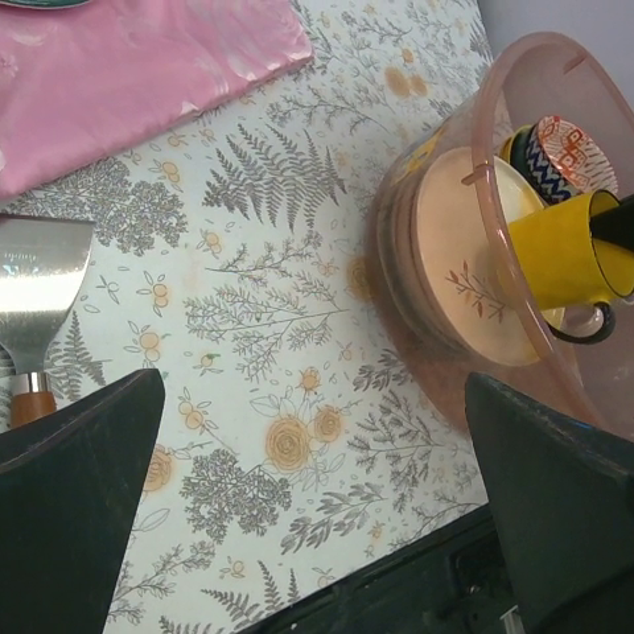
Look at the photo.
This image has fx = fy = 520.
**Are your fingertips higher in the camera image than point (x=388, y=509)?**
yes

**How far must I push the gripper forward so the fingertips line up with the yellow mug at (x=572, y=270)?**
20.3 centimetres

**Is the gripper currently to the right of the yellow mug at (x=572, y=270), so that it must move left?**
no

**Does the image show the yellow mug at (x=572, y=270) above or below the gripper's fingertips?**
above

